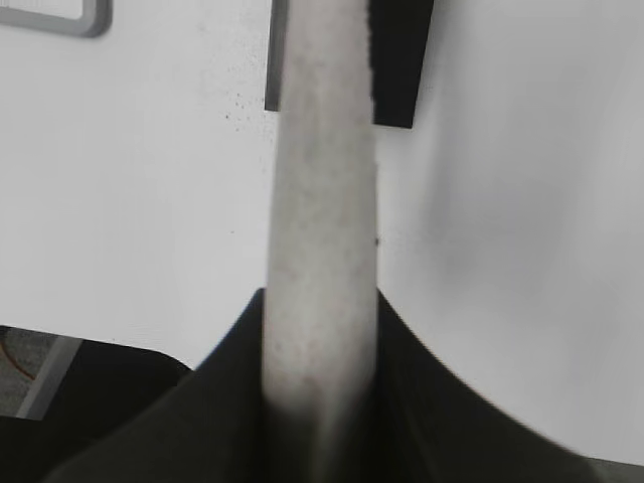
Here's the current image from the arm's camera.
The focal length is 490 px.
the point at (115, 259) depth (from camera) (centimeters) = 30.1
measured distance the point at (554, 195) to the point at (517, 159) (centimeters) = 2.9
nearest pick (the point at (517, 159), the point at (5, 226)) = point at (517, 159)
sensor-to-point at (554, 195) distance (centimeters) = 26.6
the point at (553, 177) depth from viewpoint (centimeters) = 26.3
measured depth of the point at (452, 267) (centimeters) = 28.4
